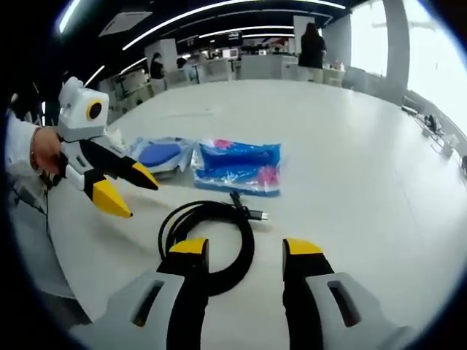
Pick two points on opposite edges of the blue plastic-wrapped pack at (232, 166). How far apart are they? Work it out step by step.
True size ≈ 13.2 cm
Opposite edges: (191, 164), (279, 170)
Apparent size = √((279 − 191)² + (170 − 164)²) = 88 px
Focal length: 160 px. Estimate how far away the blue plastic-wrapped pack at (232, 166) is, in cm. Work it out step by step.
Distance from the camera = focal length × true size / apparent size = 160 × 13.2 / 88 = 24.0 cm
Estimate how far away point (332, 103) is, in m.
0.473
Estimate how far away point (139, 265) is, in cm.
13.3
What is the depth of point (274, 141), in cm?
29.7
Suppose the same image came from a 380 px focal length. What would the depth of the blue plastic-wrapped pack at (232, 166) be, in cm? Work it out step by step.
Distance from the camera = focal length × true size / apparent size = 380 × 13.2 / 88 = 57.0 cm
